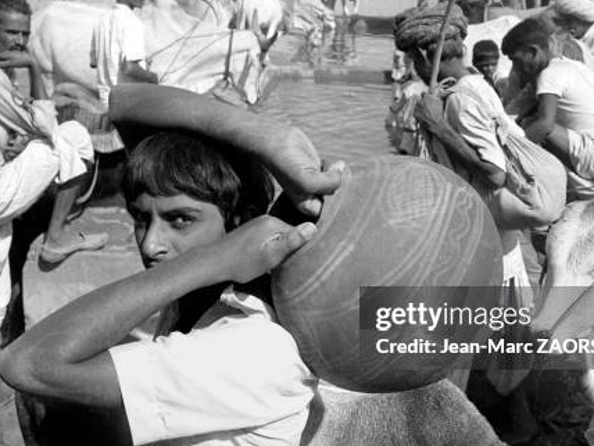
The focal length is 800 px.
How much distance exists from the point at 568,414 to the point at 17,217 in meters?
3.37

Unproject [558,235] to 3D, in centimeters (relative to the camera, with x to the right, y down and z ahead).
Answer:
(106, 5, 327)

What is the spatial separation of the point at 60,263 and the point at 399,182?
3811 millimetres

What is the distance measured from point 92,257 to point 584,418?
3116 millimetres

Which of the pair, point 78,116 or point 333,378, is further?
point 78,116

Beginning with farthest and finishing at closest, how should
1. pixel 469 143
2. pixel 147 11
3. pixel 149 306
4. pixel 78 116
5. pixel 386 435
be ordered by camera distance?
pixel 147 11 > pixel 78 116 > pixel 469 143 > pixel 386 435 > pixel 149 306

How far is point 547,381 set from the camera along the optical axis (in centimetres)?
447

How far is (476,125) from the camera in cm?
355

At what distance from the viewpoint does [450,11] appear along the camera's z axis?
3.46 m

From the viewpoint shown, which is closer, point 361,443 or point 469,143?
point 361,443

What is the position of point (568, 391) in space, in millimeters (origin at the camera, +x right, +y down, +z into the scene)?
(1538, 952, 4565)

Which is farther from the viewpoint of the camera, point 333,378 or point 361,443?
point 361,443

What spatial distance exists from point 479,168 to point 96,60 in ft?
15.8

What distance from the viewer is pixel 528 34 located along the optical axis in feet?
14.5

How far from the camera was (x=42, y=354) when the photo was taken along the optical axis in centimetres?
135

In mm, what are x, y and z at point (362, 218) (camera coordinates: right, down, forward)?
(128, -8, 1568)

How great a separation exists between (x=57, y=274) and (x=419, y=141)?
252cm

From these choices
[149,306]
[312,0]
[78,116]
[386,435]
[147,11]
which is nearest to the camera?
[149,306]

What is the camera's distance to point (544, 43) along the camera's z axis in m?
4.43

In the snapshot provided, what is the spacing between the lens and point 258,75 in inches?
456

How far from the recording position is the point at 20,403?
7.72 feet

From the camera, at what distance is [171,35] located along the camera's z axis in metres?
9.97

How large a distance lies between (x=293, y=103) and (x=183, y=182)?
38.1 feet
